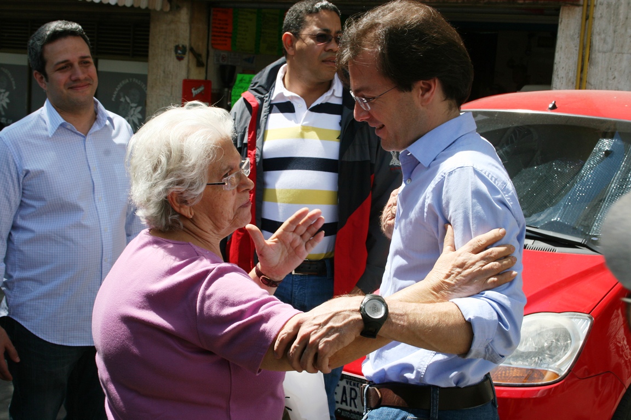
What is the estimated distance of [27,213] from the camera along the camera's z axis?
2.63 m

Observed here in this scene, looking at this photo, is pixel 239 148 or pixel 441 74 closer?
pixel 441 74

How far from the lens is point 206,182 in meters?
1.79

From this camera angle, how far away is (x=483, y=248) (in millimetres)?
1448

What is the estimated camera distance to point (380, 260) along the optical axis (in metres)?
3.03

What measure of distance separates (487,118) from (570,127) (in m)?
0.52

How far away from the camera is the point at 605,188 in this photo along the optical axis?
9.79 feet

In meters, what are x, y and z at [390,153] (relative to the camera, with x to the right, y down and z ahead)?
(0.40, -0.30, 3.10)

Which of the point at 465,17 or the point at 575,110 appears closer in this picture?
the point at 575,110

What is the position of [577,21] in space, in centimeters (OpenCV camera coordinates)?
(292, -211, 650)

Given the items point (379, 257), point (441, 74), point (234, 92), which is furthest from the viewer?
point (234, 92)

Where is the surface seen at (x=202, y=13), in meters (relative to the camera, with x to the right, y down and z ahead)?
(-1.65, -2.87, 8.48)

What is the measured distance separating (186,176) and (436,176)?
0.73 m

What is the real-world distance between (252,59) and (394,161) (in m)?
6.42

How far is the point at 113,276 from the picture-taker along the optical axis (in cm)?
174

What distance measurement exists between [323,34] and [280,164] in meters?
0.80

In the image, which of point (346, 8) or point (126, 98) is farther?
point (126, 98)

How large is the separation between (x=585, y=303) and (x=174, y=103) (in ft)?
23.6

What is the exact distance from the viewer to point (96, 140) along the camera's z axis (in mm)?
2863

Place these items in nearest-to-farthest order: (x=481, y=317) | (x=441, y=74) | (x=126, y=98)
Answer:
1. (x=481, y=317)
2. (x=441, y=74)
3. (x=126, y=98)

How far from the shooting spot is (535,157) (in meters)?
3.32

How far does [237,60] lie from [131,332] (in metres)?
7.83

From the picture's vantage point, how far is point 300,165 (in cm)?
306
